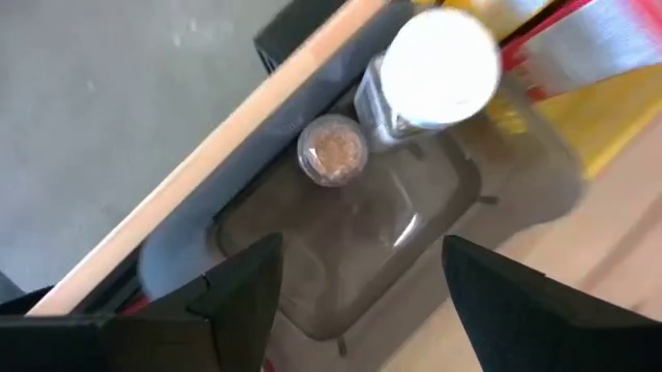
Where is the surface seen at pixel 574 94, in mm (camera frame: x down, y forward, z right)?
(-71, 247, 179)

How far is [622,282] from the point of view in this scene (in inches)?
10.00

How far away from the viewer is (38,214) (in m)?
1.04

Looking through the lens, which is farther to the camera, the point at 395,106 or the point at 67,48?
the point at 67,48

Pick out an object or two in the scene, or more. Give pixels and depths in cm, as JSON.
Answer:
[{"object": "grey tray", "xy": [341, 257], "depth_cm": 24.1}, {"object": "smaller brown-topped jar", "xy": [331, 150], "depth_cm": 17.7}]

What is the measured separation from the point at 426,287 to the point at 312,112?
15.0 centimetres

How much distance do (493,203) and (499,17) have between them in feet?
0.41

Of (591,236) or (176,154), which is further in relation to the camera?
(176,154)

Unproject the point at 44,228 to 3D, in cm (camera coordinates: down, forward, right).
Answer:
(12.6, 104.7, -91.3)

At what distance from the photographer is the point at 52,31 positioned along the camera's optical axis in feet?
3.40

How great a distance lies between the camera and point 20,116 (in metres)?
1.03

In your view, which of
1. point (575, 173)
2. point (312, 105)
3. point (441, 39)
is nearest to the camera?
point (441, 39)

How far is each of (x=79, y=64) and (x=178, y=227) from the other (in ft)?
3.92

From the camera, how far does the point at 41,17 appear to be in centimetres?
103.3

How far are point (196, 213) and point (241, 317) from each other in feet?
0.46

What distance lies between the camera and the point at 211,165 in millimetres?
176

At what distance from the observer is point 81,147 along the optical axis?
1047mm

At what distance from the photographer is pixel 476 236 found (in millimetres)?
246
